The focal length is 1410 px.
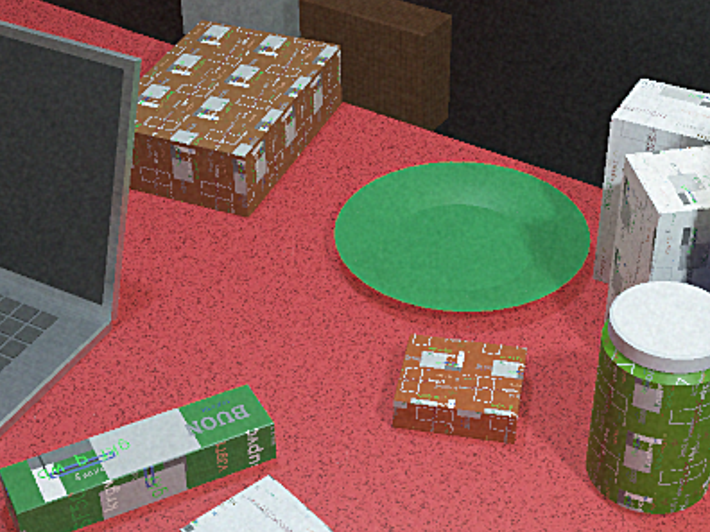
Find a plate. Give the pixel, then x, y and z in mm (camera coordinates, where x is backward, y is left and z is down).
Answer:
[461,237], at (-1168, -87, -24)

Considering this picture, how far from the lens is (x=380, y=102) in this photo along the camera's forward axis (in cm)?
280.8

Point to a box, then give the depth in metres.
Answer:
(459, 389), 0.988 metres

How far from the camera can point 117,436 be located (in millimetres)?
943

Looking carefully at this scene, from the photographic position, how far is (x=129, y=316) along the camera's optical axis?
1.097 metres

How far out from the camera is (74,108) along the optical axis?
3.407 feet

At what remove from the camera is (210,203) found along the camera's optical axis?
1.206 meters

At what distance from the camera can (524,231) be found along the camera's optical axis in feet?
3.847
